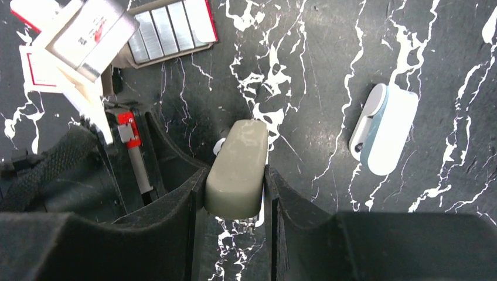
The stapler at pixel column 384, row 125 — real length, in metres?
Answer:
Roughly 0.063 m at its longest.
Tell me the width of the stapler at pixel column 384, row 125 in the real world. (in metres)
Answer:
Best guess: 0.040 m.
